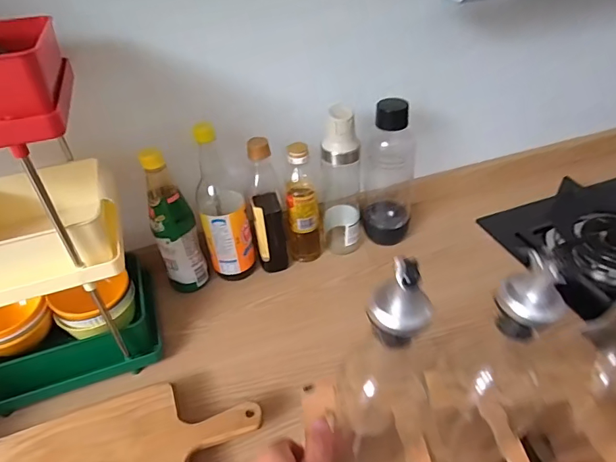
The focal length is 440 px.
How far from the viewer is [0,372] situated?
1.924ft

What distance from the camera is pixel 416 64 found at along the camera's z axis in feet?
2.648

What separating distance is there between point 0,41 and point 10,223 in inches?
9.95

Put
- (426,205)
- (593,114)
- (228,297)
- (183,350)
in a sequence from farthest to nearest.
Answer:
(593,114) > (426,205) > (228,297) > (183,350)

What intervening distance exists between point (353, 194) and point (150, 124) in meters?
0.355

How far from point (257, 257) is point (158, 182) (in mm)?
225

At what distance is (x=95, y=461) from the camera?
508 millimetres

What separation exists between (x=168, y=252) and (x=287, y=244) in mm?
210

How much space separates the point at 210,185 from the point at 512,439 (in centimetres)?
51.3

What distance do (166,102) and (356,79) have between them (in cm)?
33.2

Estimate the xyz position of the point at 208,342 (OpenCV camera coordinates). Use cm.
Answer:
(-15.6, 17.5, 68.5)

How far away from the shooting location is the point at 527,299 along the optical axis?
240 millimetres

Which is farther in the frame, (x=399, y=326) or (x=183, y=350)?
(x=183, y=350)

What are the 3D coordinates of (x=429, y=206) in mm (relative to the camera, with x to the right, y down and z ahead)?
(246, -50, 897)

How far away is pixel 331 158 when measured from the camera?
2.319 ft

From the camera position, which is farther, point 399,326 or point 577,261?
point 577,261

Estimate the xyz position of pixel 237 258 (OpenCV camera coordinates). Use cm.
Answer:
(-12.0, 4.7, 74.1)

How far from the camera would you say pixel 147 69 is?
67.1 cm

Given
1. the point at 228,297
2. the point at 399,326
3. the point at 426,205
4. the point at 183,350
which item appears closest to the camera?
the point at 399,326

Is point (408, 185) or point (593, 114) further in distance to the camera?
point (593, 114)

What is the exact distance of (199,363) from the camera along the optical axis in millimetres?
654

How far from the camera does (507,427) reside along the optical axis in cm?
34.3

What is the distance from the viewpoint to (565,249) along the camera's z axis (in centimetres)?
76.1
